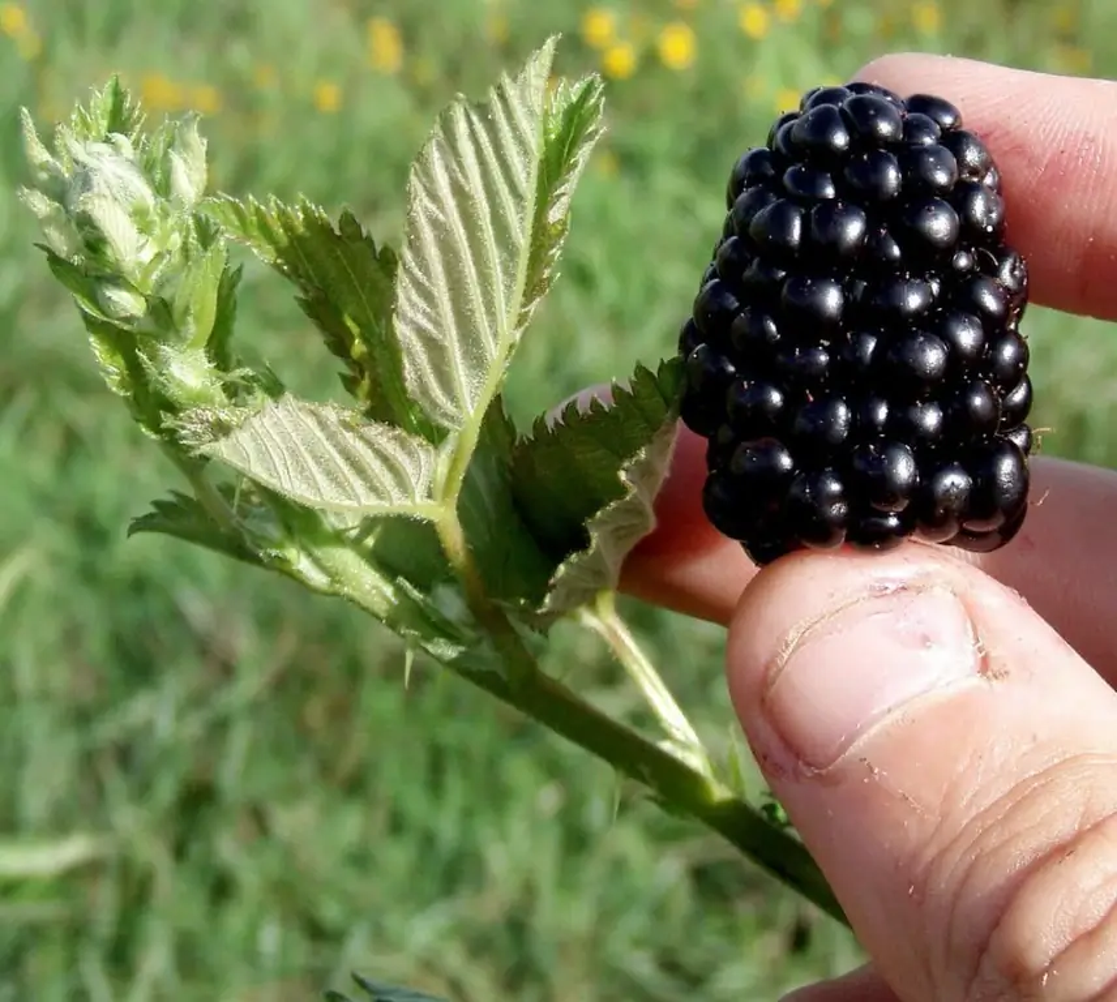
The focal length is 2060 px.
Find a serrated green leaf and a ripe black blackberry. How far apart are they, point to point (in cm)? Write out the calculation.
Serrated green leaf: at (486, 235), depth ≈ 14.0 cm
Ripe black blackberry: at (863, 337), depth ≈ 14.5 cm
Offset in the image plane ≈ 2.7 cm
Depth offset = 14.5 - 14.0 = 0.5 cm
Straight-line distance = sqrt(offset in the image plane^2 + depth offset^2) = sqrt(2.7^2 + 0.5^2) = 2.7 cm
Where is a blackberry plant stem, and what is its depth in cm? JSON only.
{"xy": [604, 737], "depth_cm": 15.6}
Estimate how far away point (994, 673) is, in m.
0.15
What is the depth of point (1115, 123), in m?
0.19
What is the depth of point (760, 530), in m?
0.15
